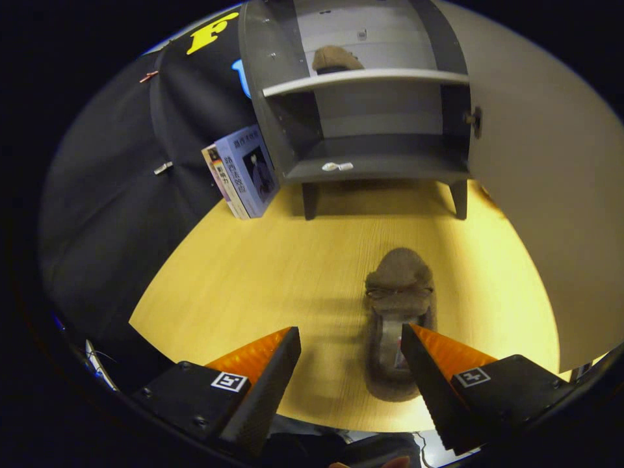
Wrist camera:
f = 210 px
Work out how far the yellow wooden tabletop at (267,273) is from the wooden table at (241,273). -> 6.2 cm
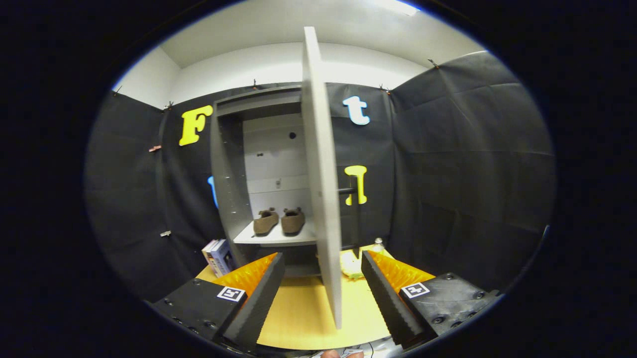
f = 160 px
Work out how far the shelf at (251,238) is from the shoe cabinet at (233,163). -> 37.1 cm
